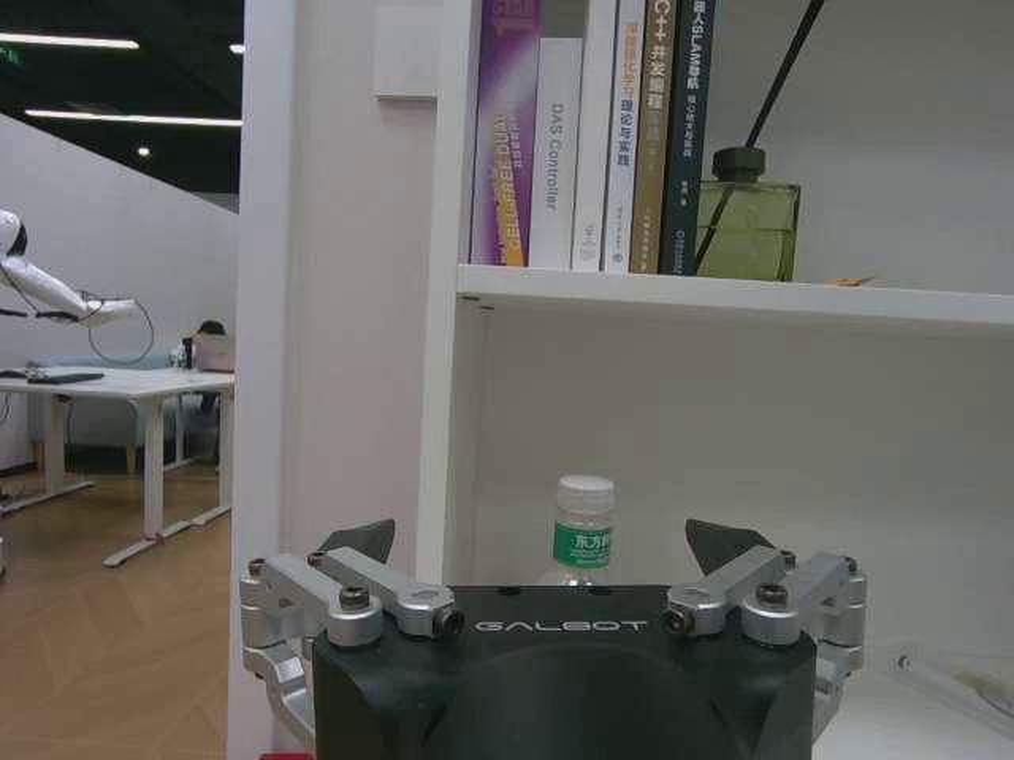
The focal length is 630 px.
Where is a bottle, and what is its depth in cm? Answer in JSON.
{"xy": [587, 497], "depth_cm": 42.4}
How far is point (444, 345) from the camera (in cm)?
39.9
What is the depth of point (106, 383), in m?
2.839
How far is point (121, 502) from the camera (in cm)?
331.7
